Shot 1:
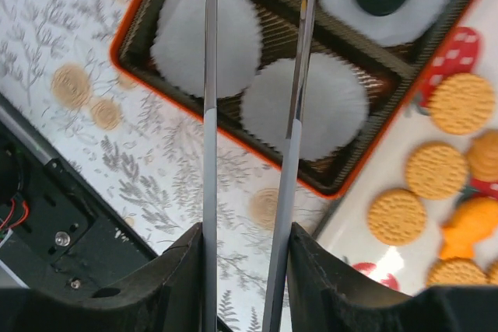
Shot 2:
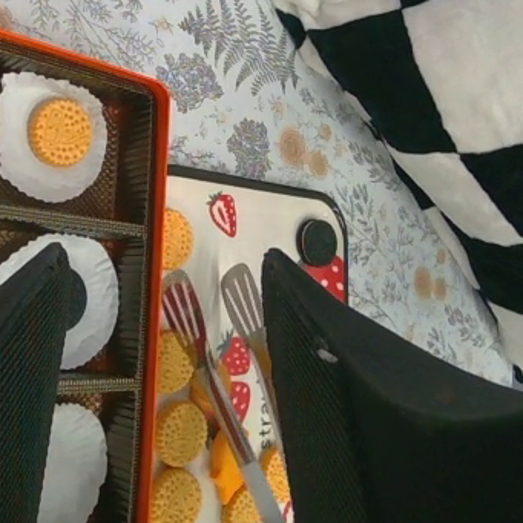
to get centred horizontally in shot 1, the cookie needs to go left.
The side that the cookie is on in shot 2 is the left.
